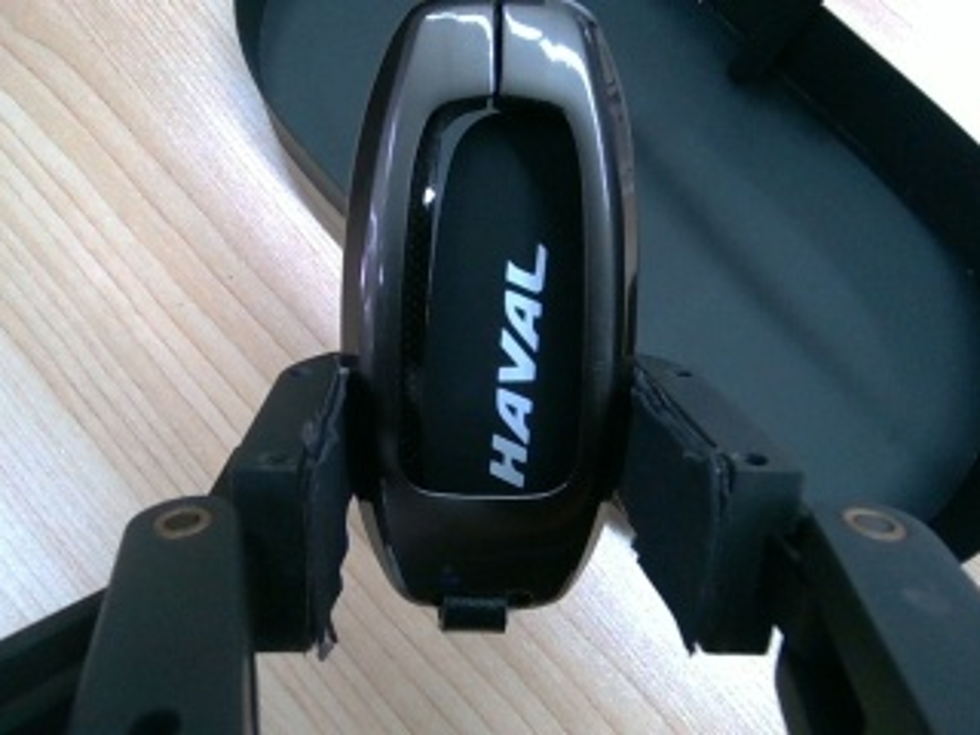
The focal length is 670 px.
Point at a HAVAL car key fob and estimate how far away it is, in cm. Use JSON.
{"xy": [488, 252], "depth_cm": 8.8}
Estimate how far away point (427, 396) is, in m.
0.09
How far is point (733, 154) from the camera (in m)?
0.23
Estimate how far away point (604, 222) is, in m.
0.09
